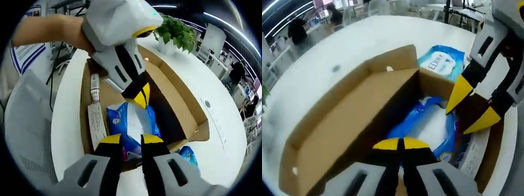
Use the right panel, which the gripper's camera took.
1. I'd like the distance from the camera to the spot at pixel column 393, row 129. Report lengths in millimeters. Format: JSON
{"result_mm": 148}
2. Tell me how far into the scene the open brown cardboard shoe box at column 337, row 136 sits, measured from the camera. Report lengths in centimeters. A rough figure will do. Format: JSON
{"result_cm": 12}
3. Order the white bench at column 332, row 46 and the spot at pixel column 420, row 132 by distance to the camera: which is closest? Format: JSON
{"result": "spot at pixel column 420, row 132"}
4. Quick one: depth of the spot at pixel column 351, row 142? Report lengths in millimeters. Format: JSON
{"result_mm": 99}
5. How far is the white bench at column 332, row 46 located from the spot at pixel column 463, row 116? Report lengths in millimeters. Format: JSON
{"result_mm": 634}
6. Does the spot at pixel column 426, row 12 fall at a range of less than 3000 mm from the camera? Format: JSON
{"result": true}
